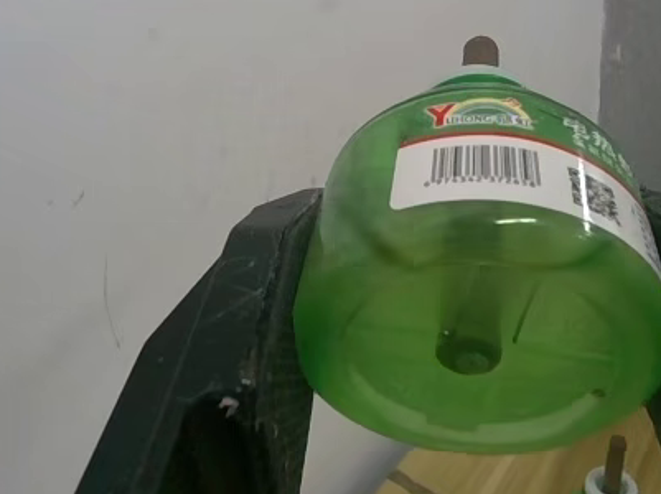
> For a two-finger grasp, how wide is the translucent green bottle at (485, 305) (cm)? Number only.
5
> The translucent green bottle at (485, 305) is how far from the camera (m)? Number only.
0.07
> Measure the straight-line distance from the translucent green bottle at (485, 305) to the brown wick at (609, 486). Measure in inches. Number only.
10
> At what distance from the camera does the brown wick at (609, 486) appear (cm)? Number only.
28
